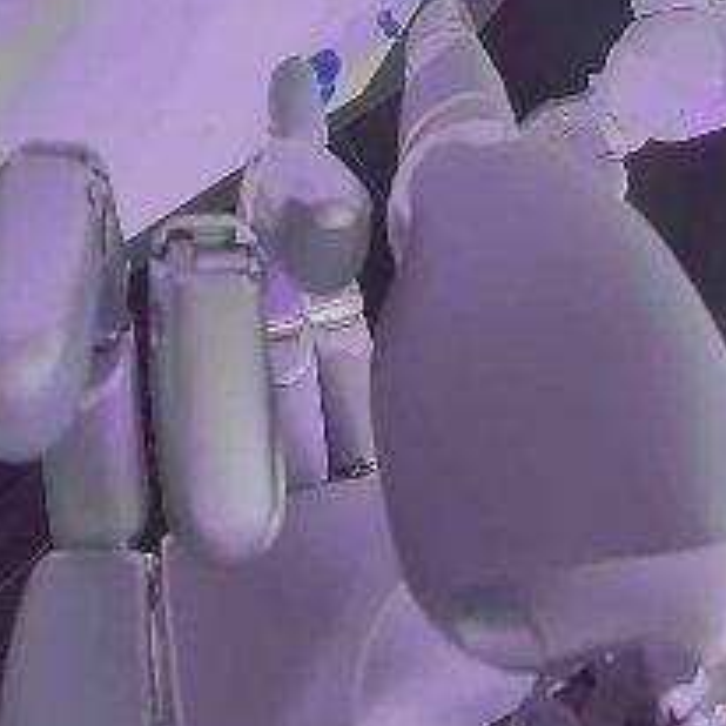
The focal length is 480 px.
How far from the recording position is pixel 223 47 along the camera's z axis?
228 mm

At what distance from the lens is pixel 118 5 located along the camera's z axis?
0.15 m

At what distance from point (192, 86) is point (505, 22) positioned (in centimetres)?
73.4

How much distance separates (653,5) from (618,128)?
10.2 centimetres

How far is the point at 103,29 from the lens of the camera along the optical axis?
152 millimetres

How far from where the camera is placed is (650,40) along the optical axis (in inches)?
12.64

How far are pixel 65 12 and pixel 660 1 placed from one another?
45.9cm

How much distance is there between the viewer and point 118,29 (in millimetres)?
158

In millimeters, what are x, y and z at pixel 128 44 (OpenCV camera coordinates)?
(-104, -102, 169)

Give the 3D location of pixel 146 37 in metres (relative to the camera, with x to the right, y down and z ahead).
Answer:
(-0.099, -0.107, 0.174)

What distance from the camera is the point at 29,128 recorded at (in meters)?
0.16

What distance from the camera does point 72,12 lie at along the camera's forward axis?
0.13m

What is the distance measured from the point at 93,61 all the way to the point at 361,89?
0.39 metres

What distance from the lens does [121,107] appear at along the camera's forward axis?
0.20 m

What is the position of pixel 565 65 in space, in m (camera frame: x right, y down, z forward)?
(0.370, -0.418, 0.728)

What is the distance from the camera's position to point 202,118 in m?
0.28
